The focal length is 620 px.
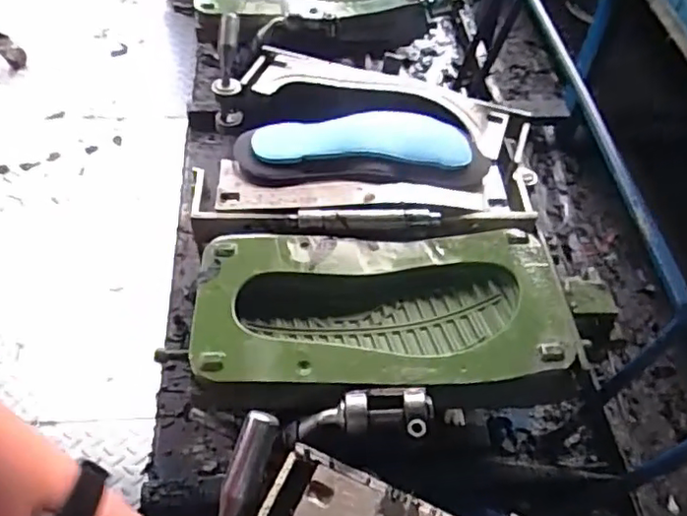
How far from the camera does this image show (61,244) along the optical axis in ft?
5.514

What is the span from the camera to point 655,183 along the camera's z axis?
1.955 meters

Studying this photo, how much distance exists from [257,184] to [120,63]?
1737mm

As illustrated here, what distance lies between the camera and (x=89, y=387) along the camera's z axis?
1.444 metres

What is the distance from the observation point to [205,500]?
61.0 cm

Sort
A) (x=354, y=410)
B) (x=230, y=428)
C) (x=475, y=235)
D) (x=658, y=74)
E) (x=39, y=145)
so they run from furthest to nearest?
(x=39, y=145) → (x=658, y=74) → (x=475, y=235) → (x=230, y=428) → (x=354, y=410)

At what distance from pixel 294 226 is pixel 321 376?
17.4cm

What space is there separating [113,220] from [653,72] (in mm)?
1544

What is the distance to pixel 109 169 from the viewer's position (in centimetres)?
182.4

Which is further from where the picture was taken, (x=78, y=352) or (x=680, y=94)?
(x=680, y=94)

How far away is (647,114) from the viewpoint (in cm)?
182.2

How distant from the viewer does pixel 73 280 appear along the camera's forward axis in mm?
1609

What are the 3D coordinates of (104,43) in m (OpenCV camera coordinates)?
(-0.847, -0.760, 2.211)

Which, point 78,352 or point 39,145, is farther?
point 39,145

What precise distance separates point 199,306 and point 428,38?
81.5 cm

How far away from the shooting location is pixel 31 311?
156.4 centimetres

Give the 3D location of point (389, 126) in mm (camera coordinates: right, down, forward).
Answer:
(52, -150, 709)

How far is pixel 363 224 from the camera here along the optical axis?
0.649 meters

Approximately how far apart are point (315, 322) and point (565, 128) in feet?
5.170

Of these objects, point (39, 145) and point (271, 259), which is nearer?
point (271, 259)

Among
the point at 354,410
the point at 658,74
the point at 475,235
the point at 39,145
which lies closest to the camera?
the point at 354,410

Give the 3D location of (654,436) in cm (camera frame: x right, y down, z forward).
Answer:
(68.5, 39.4, 137.4)

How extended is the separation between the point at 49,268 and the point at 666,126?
5.812 feet
